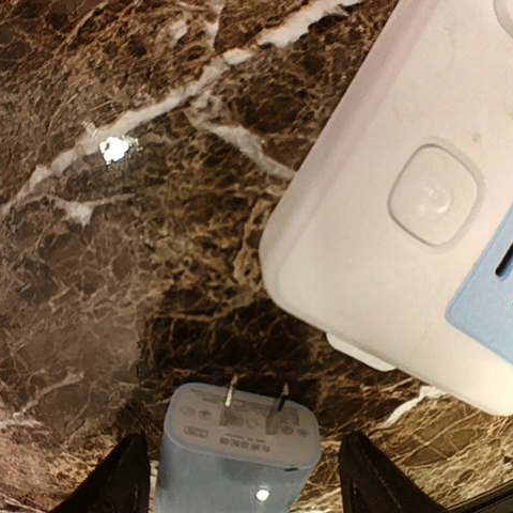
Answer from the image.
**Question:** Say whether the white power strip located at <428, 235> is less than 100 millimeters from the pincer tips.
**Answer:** Yes.

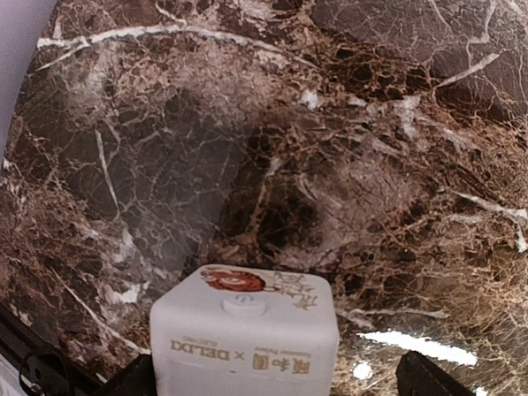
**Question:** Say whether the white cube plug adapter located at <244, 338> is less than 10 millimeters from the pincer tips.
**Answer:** No.

